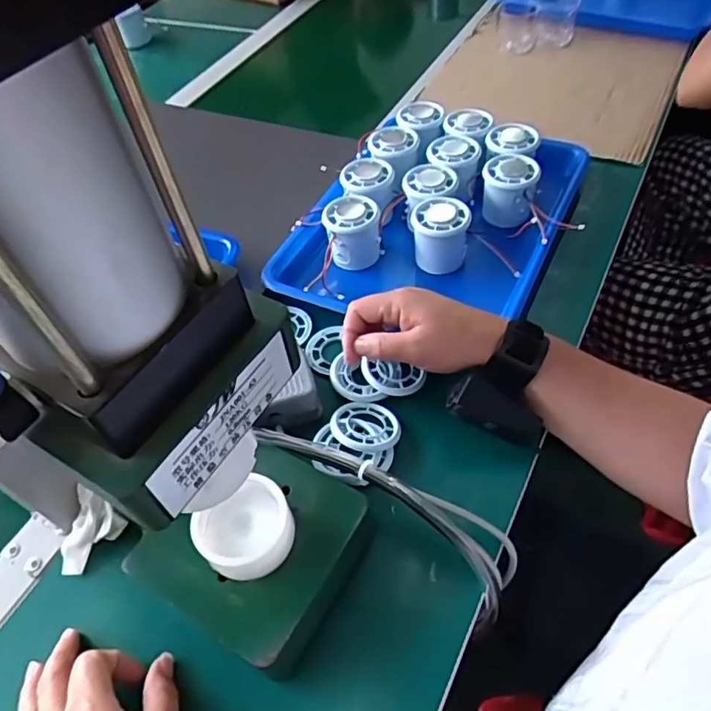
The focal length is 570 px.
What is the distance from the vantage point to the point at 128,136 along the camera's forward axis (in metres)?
0.162

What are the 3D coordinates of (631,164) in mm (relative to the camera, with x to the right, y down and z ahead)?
(336, -233, 693)

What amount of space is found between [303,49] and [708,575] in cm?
128.4

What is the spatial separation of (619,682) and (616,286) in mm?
716

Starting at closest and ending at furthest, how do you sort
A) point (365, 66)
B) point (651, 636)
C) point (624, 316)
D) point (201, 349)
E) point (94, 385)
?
1. point (94, 385)
2. point (201, 349)
3. point (651, 636)
4. point (624, 316)
5. point (365, 66)

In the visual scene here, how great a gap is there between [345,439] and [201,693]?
19.7 centimetres

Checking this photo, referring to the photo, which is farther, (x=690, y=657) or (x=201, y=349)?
(x=690, y=657)

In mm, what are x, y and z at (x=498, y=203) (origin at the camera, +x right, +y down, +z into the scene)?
(152, -162, 605)

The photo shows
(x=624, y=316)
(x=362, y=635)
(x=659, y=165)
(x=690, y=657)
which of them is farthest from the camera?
(x=659, y=165)

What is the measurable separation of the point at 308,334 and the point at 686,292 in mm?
614

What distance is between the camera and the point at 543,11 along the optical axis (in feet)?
3.120

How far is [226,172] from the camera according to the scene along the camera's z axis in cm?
88.7

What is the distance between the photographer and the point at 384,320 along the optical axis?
45.4cm

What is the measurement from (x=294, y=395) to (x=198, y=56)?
90.4 cm

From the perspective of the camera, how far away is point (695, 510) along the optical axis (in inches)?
15.57

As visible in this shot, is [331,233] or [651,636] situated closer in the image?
[651,636]

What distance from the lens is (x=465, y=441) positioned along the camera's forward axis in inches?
18.72

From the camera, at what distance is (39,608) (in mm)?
402

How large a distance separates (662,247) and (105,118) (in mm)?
1236

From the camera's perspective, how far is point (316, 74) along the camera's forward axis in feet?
4.357

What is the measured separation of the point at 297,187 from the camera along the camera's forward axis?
878 mm

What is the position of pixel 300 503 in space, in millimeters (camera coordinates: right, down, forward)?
(-38, 104, 394)

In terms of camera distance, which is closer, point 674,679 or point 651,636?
point 674,679
